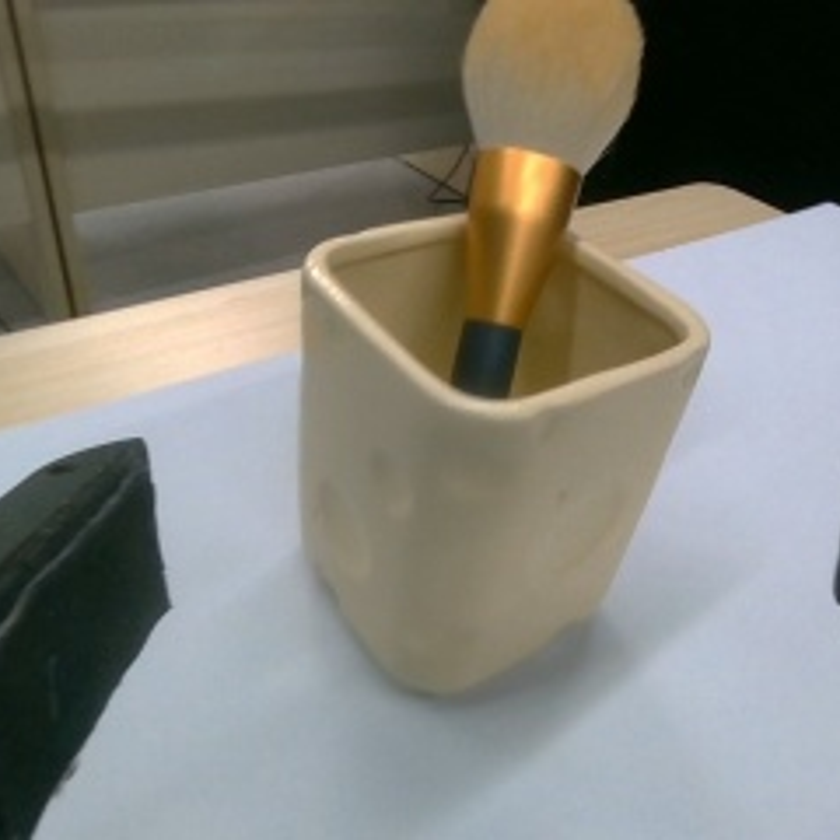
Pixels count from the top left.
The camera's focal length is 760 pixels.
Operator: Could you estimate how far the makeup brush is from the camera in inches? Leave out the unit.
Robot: 7.4
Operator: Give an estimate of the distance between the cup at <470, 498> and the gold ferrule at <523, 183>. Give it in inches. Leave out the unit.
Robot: 3.4
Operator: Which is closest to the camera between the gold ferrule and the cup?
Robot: cup
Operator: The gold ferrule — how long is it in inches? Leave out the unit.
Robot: 1.8
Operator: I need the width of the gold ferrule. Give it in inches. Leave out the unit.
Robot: 1.0
